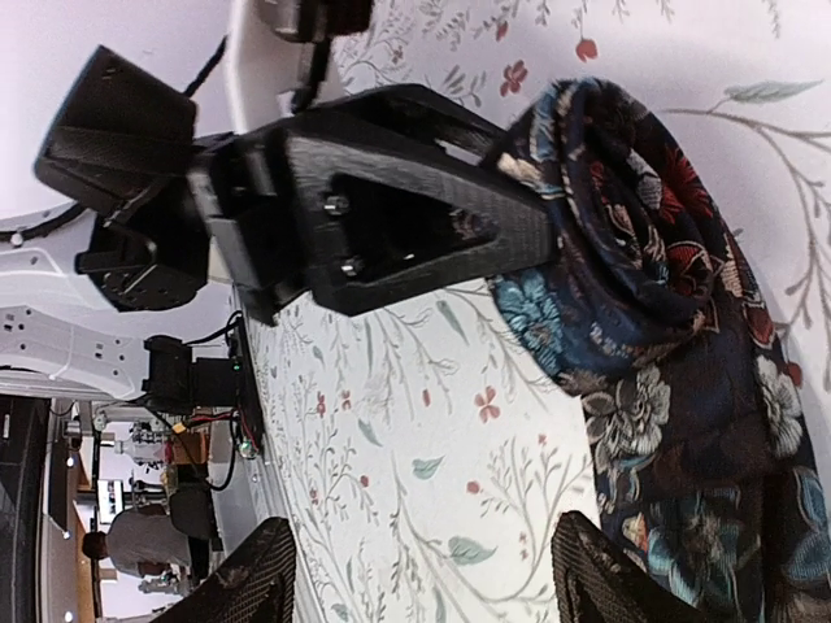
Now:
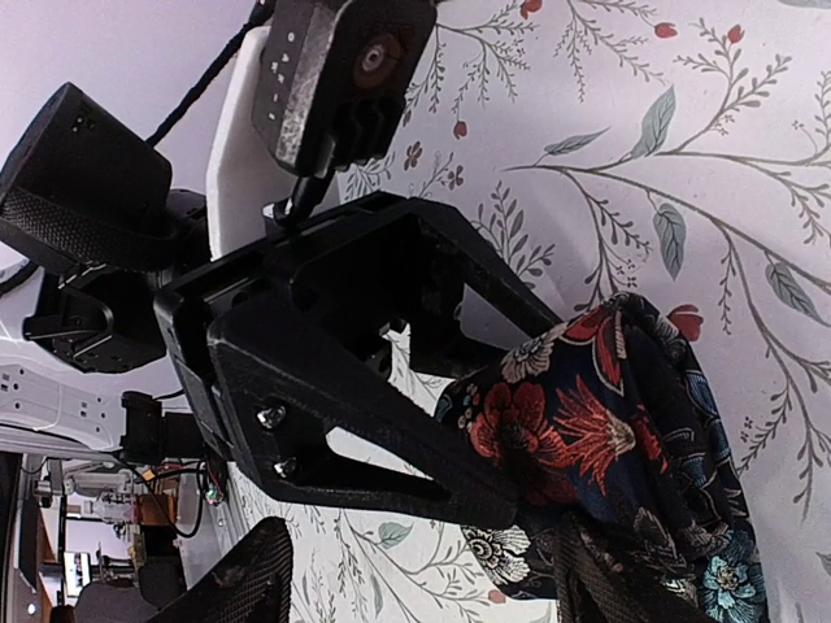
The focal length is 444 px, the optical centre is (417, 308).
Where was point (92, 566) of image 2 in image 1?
[125, 493]
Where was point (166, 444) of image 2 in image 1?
[197, 392]
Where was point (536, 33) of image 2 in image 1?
out of view
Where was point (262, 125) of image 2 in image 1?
moved
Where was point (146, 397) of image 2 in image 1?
[174, 341]
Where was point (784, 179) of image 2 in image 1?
out of view
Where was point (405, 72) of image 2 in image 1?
moved
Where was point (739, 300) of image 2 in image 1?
out of view
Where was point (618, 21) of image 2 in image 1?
out of view
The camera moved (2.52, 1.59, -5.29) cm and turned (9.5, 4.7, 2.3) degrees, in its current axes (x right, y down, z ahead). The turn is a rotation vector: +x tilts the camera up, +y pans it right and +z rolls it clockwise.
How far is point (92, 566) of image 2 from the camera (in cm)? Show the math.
In image 1: (125, 493)
Lens distortion: too large to triangulate
Estimated depth ≈ 232.2 cm
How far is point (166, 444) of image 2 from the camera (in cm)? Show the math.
In image 1: (197, 392)
Lens distortion: too large to triangulate
Estimated depth ≈ 48.7 cm
